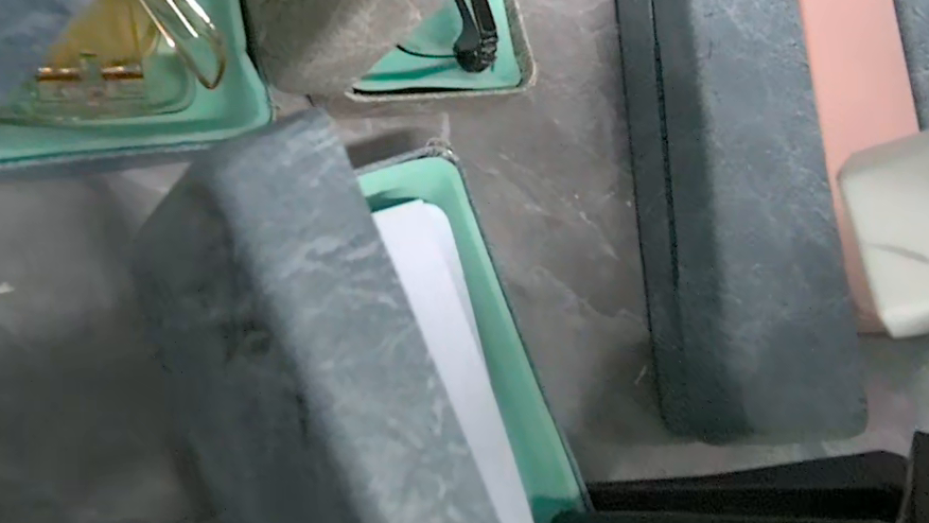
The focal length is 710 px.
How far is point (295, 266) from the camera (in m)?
0.097
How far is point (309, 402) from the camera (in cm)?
9.3
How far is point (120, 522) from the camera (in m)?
0.141
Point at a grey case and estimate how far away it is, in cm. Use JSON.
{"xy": [740, 245], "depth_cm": 21.0}
